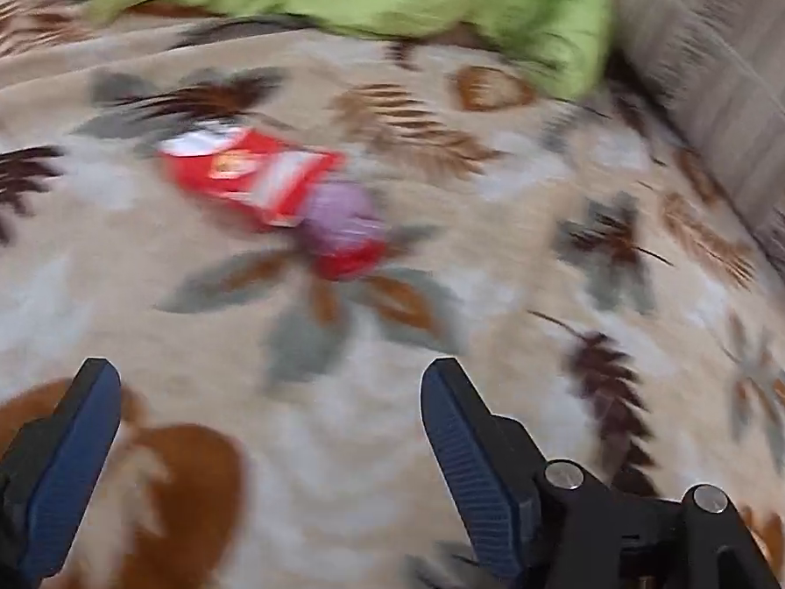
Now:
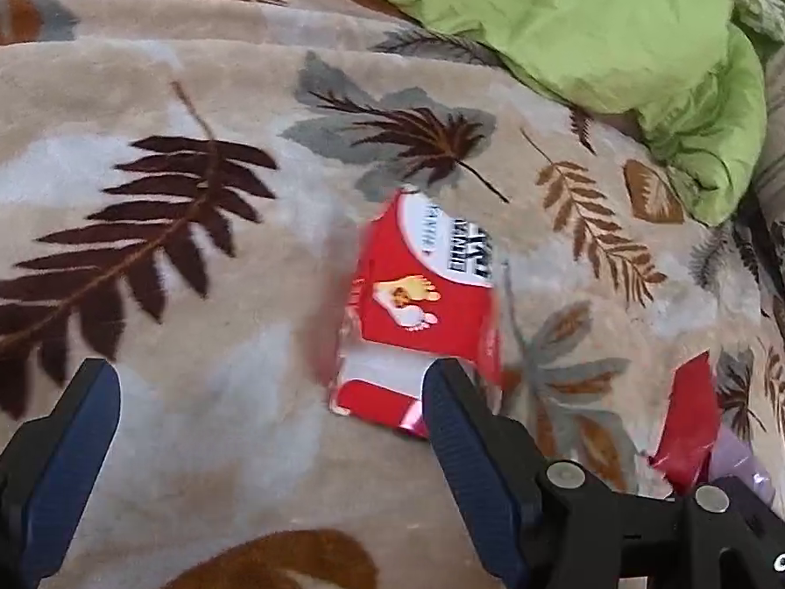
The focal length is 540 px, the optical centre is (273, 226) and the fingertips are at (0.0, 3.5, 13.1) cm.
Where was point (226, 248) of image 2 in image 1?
[23, 213]
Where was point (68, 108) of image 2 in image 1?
out of view
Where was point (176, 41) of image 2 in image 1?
out of view
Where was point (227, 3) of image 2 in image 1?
[33, 54]
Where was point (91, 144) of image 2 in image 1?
out of view
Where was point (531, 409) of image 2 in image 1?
[303, 279]
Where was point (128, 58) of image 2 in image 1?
out of view
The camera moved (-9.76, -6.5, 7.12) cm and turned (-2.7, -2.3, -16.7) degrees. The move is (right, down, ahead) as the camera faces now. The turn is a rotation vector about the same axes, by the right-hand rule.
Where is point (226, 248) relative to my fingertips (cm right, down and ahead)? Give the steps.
In image 1: (23, 213)
Lens distortion: too large to triangulate
Depth ≈ 20.3 cm
Right of the camera = (x − centre x) × depth / focal length = (226 − 273) × 20.3 / 540 = -1.8 cm
Down from the camera = (y − centre y) × depth / focal length = (248 − 226) × 20.3 / 540 = 0.8 cm
From the fingertips = (right, down, depth) − fingertips = (-1.8, 0.8, 20.3) − (0.0, 3.5, 13.1) = (-1.8, -2.7, 7.2) cm
Would the fingertips close on that exact spot? no
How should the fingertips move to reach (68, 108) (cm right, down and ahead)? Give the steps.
In image 1: out of view, so can't triangulate
Depth ≈ 20.8 cm
Right of the camera ≈ -8.4 cm
Down from the camera ≈ -4.9 cm
From the fingertips = (right, down, depth) − fingertips = (-8.4, -4.9, 20.8) − (0.0, 3.5, 13.1) = (-8.4, -8.4, 7.7) cm
Would the fingertips close on that exact spot? no
